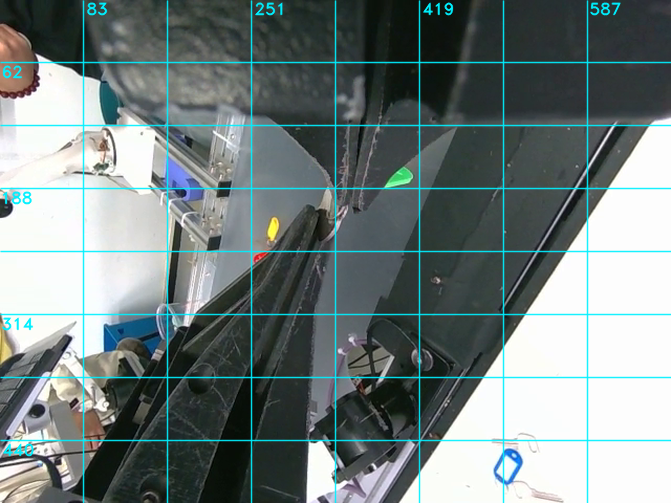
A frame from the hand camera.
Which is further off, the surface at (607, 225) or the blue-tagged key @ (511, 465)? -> The blue-tagged key @ (511, 465).
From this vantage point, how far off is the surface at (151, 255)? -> 254.2 cm.
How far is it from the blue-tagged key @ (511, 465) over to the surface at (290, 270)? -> 44.2 cm.
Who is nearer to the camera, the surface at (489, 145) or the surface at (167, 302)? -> The surface at (489, 145).
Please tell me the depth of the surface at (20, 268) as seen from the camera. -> 204.6 cm.
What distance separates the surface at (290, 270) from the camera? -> 15.7 cm.
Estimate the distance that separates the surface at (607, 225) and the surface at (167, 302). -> 285.4 cm.
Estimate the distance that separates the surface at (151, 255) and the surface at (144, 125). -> 185.9 cm.
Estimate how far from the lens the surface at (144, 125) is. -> 86.6 cm.
